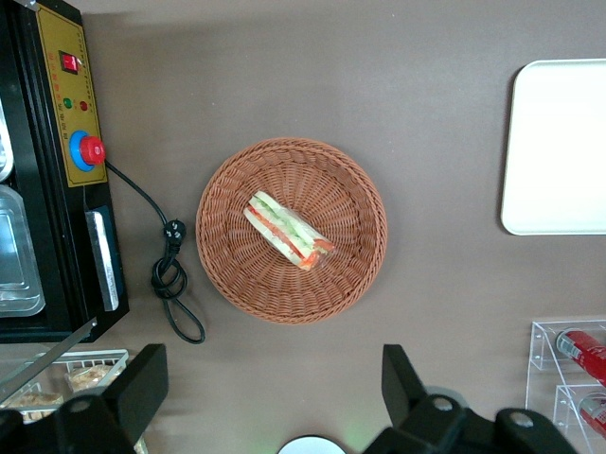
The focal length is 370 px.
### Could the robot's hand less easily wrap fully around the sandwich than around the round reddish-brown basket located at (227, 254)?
no

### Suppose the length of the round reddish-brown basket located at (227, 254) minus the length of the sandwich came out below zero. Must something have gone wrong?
yes

